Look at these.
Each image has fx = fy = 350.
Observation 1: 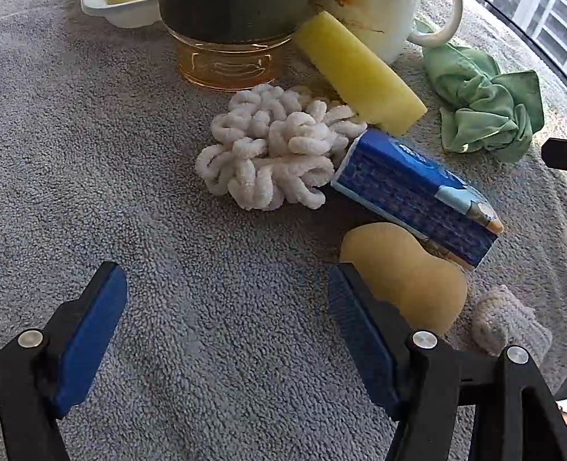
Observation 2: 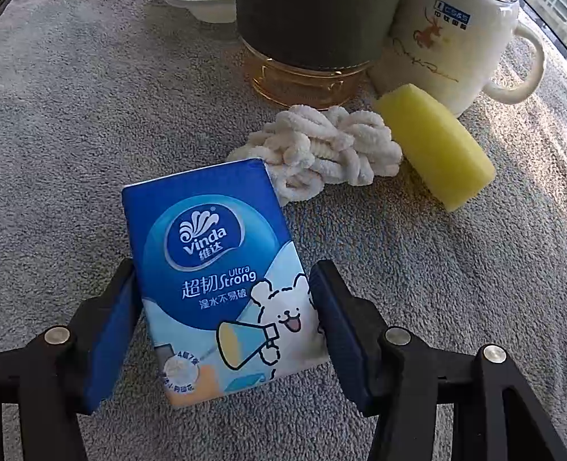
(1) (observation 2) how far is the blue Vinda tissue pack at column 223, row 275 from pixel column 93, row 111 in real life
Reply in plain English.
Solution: Best guess: 15.7 centimeters.
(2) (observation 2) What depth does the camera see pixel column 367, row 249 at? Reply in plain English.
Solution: It's roughly 17.1 centimeters from the lens.
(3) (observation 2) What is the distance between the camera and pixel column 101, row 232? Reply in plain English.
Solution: Maybe 15.6 centimeters.
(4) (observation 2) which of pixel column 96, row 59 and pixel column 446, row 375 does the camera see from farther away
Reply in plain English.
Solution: Probably pixel column 96, row 59.
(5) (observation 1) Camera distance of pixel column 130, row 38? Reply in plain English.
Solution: 20.8 centimeters.
